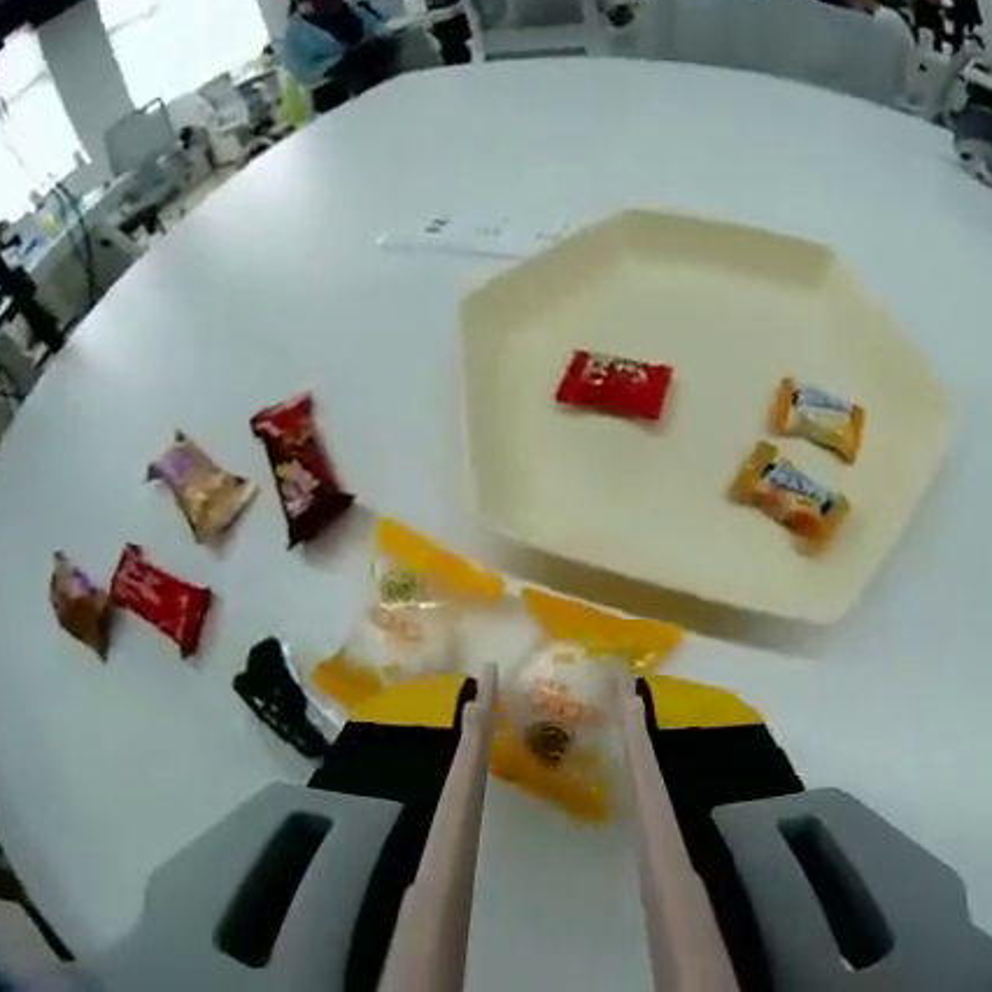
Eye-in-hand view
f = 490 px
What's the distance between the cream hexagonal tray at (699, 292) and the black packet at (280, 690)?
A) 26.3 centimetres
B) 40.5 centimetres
A
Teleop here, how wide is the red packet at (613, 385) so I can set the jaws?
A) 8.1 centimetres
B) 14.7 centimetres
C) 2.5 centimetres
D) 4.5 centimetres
C
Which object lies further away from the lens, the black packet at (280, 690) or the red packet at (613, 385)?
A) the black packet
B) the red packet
B
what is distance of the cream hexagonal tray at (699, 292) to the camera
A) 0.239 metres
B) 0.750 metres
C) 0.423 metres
A
